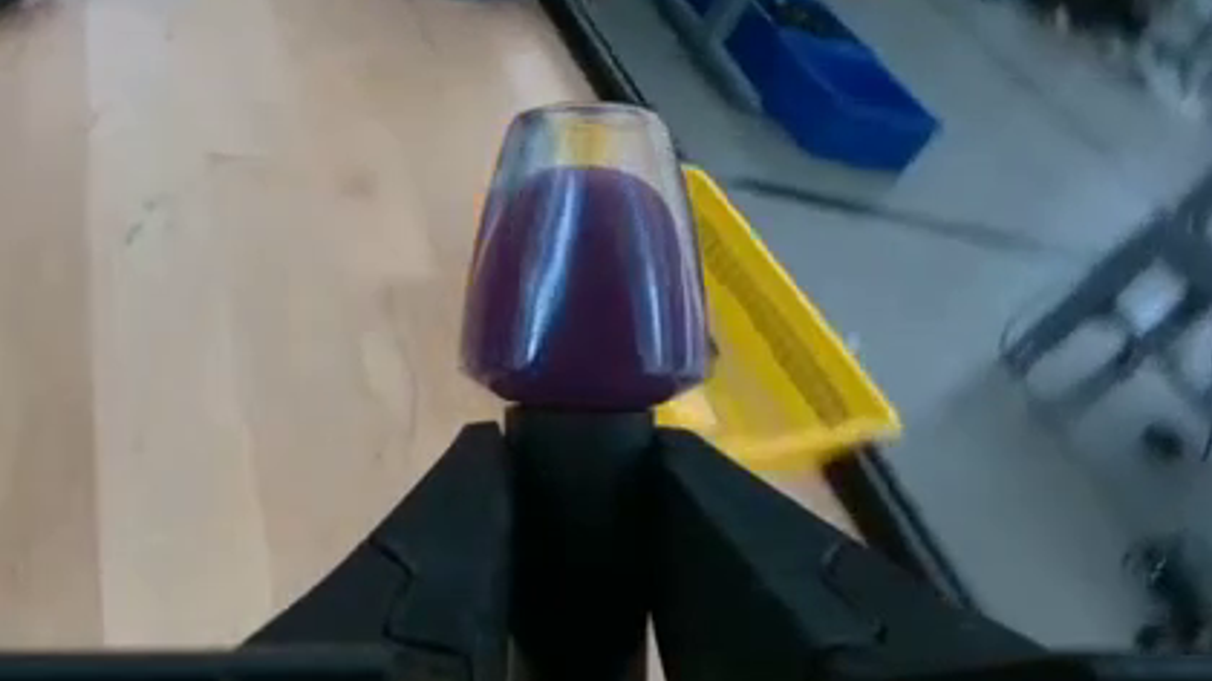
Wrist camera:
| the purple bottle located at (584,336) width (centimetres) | 2.3 |
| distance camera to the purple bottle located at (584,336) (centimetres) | 9.0 |
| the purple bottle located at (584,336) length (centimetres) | 3.2 |
